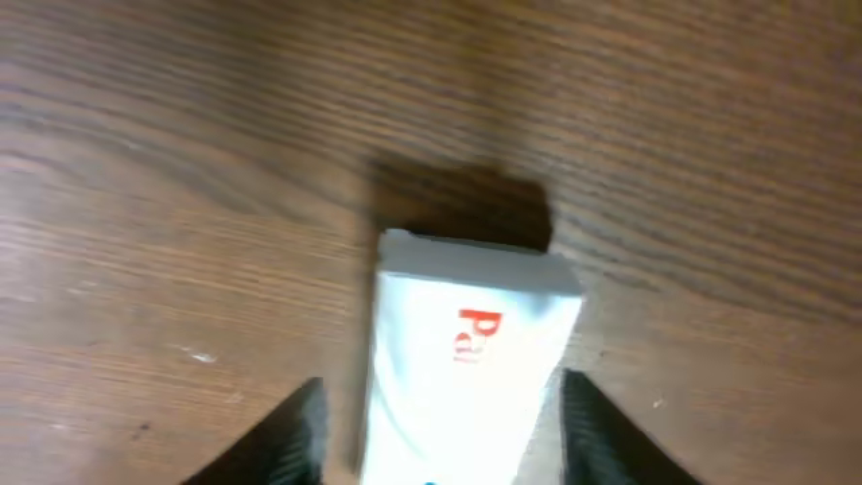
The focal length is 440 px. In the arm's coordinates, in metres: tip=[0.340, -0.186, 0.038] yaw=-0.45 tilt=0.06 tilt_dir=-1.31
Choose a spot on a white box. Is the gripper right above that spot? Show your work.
White box: pixel (470, 352)
Going straight down, the gripper lands at: (424, 347)
Offset right in the image ≈ 0.012 m
Offset up in the image ≈ -0.003 m
Image right, in the arm's axes = (cos(yaw), sin(yaw)) = (cos(-0.45), sin(-0.45)) = (0.900, -0.435)
Image up, in the arm's axes = (-sin(yaw), cos(yaw)) = (0.435, 0.900)
Move = offset right × image right + offset up × image up = 0.012 × (0.900, -0.435) + (-0.003) × (0.435, 0.900) = (0.009, -0.008) m
Goal = tip + move = (0.340, -0.186) + (0.009, -0.008) = (0.349, -0.194) m
Length of the move = √(0.009² + (-0.008)²) = 0.012 m
Lined up (within 0.02 m)? 0.012 < 0.02, so yes
